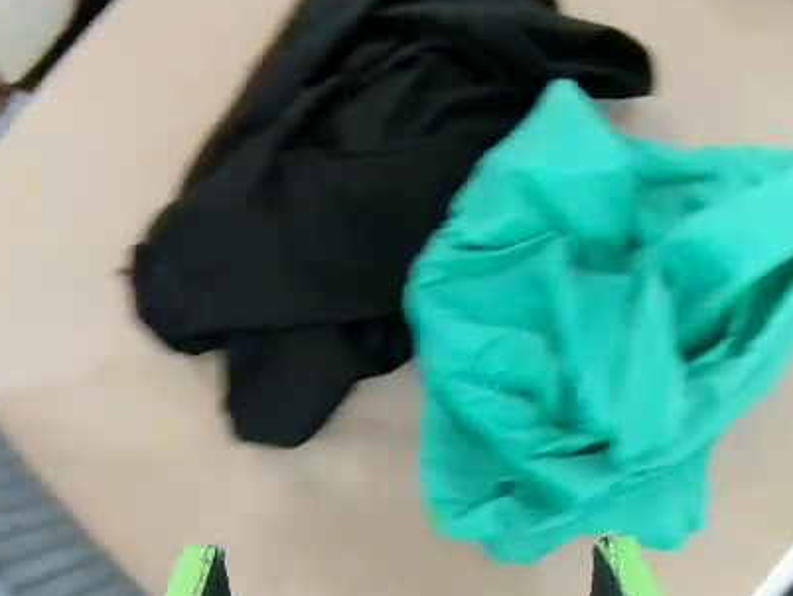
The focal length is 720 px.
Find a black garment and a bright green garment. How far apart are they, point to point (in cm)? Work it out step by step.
Black garment: at (415, 54), depth ≈ 35.3 cm
Bright green garment: at (616, 287), depth ≈ 28.7 cm
Difference in the image plane ≈ 15.7 cm
Depth difference = 35.3 - 28.7 = 6.6 cm
Straight-line distance = √(difference in the image plane² + depth difference²) = √(15.7² + 6.6²) = 17.0 cm
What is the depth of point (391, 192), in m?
0.351
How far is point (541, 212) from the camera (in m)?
0.295
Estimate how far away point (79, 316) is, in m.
0.424
